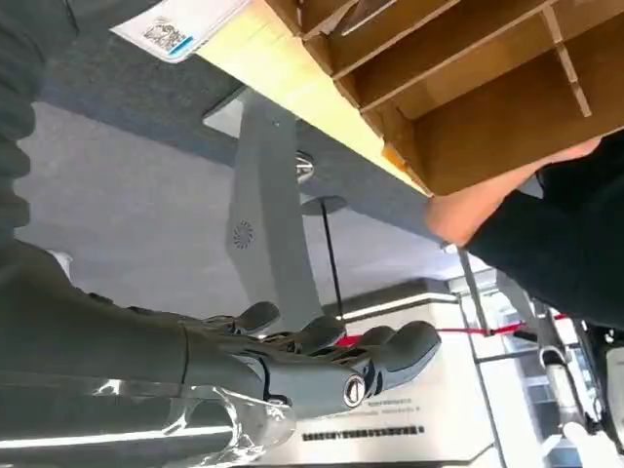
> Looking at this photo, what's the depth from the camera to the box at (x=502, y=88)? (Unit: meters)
0.263 meters
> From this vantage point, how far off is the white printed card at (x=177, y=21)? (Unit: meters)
0.246 meters
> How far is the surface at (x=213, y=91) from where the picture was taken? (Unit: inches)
56.9 inches
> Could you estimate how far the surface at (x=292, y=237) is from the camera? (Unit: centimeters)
139.9 centimeters
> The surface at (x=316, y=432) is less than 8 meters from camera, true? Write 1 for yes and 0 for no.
1
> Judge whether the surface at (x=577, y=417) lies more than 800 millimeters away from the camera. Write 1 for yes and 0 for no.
1
